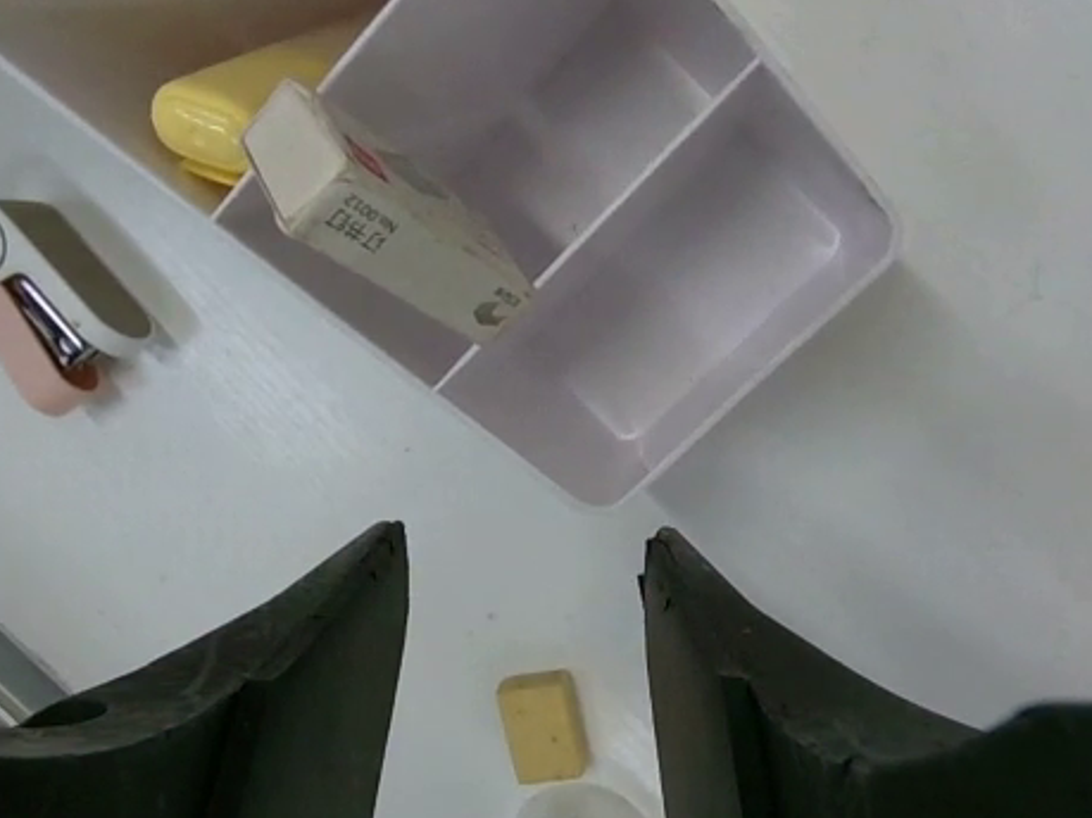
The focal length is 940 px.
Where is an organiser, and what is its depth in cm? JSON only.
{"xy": [555, 65], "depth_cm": 26.0}
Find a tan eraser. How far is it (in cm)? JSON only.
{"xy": [541, 705], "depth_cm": 29.3}
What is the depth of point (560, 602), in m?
0.298
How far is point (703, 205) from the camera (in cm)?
26.5
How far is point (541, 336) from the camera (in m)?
0.279
